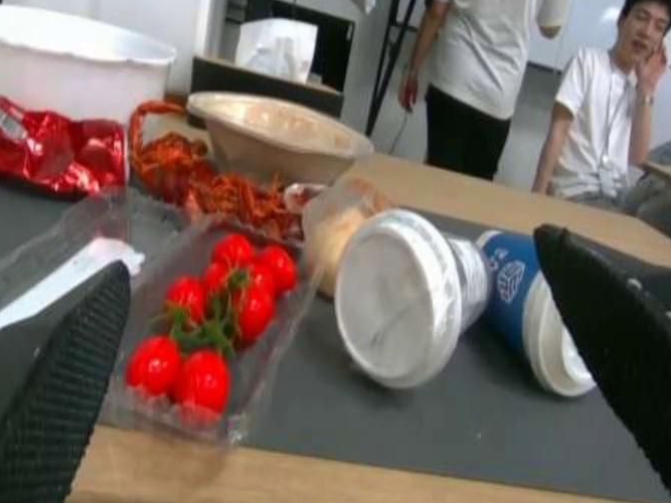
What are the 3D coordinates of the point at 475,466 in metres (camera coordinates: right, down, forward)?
(0.077, 0.089, 0.283)

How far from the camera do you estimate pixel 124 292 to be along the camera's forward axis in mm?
106

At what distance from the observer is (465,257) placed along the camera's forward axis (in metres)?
0.347

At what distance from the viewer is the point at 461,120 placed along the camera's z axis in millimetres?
1906

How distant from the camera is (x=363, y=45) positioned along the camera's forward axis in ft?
8.874

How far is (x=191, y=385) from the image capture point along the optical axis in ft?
0.768

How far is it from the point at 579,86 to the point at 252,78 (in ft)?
5.518

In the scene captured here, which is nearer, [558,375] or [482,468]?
[482,468]

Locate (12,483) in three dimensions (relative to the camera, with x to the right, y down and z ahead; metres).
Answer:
(-0.046, 0.025, 0.068)

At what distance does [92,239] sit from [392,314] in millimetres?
221

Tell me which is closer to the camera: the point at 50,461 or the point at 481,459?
the point at 50,461

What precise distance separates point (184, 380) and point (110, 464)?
0.042 metres

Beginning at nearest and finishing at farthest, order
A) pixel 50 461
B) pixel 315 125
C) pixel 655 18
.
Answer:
1. pixel 50 461
2. pixel 315 125
3. pixel 655 18

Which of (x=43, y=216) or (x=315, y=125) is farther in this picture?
(x=315, y=125)

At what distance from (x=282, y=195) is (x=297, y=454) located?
249mm

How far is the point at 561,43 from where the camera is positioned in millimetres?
2640

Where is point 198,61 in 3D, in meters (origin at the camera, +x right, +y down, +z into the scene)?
(-0.185, -0.194, 0.649)

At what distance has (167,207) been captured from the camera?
0.395 m

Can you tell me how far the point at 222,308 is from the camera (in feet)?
0.992

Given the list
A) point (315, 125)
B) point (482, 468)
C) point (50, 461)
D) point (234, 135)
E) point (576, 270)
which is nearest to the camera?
point (50, 461)

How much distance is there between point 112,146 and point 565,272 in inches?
14.99

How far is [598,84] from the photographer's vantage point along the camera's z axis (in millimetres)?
1933

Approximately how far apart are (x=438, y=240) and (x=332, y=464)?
113mm
